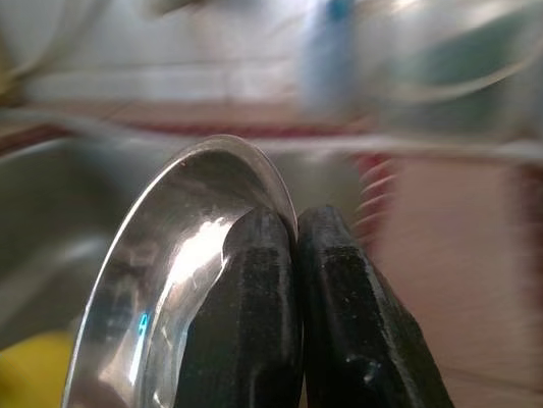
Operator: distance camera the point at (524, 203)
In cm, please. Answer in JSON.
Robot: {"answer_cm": 22.5}
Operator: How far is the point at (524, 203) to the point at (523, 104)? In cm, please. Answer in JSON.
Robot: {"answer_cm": 6.7}
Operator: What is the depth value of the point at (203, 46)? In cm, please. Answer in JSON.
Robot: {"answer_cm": 40.5}
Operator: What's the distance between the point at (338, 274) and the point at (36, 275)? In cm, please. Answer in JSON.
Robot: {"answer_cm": 47.0}
